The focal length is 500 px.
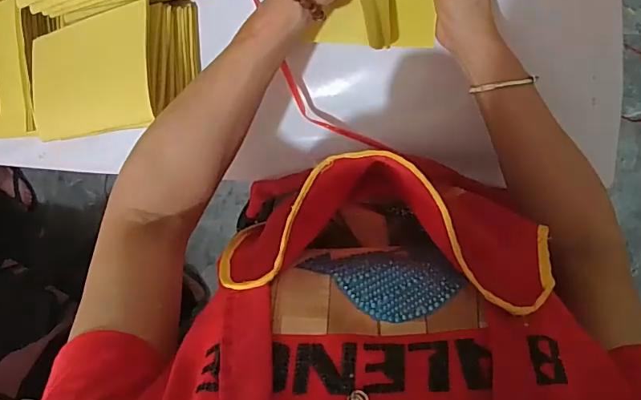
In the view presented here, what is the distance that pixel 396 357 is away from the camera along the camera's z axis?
0.717 ft

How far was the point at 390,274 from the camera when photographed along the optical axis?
257 mm

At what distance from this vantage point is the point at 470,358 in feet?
0.706

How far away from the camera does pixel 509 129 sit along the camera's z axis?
354 millimetres

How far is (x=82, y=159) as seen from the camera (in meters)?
0.555

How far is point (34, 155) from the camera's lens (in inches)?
21.82

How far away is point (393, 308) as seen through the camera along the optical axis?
239 mm

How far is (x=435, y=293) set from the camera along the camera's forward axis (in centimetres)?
24.4

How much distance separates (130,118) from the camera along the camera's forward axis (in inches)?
16.55

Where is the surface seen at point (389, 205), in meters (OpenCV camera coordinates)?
(0.049, 0.004, 0.345)

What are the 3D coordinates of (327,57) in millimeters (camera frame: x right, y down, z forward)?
(7, -131, 444)

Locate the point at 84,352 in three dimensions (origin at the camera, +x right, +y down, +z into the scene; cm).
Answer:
(-12.9, 8.8, 24.4)
